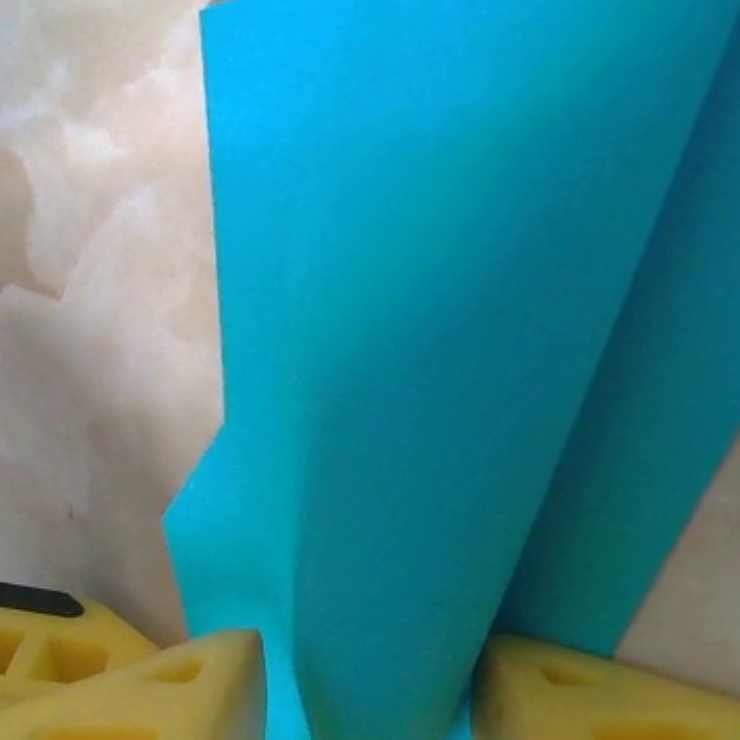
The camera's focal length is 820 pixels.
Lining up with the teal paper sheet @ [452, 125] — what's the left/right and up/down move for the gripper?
Adjust 0.2 inches right and 2.4 inches up.
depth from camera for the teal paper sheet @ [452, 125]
Close to 2.6 inches.
